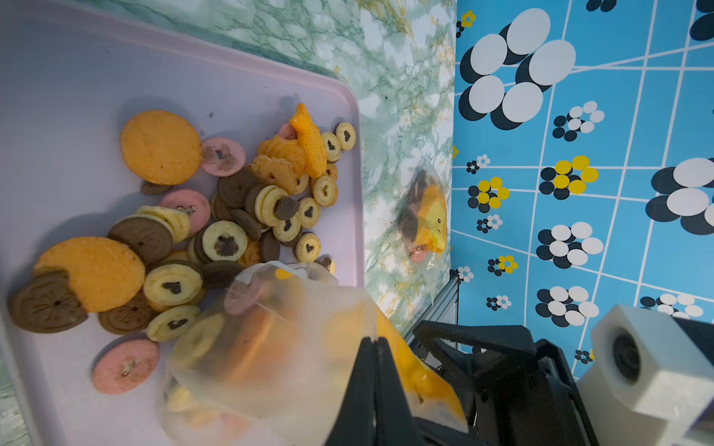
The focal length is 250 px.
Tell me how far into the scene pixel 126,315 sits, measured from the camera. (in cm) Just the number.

15.8

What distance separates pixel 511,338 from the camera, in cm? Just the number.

17.1

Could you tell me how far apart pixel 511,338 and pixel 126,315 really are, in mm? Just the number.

253

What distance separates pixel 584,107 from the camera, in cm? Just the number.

49.6

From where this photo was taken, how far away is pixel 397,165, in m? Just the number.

0.415

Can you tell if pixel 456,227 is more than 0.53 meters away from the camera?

yes

